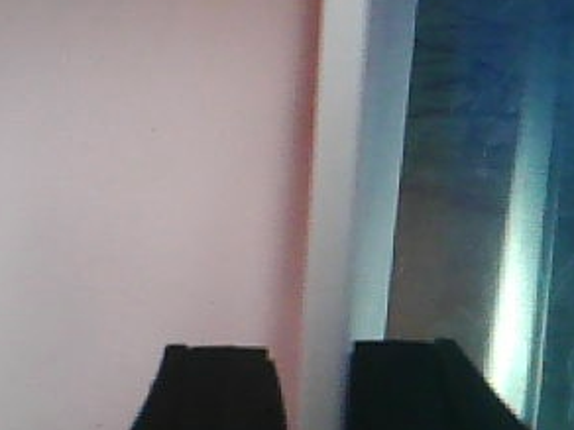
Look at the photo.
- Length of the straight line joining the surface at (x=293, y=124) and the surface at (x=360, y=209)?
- ~0.092 meters.
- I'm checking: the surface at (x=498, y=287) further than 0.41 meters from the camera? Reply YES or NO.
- NO.
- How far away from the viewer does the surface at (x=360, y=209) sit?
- ~0.098 meters.
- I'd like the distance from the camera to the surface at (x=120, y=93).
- ~0.193 meters.
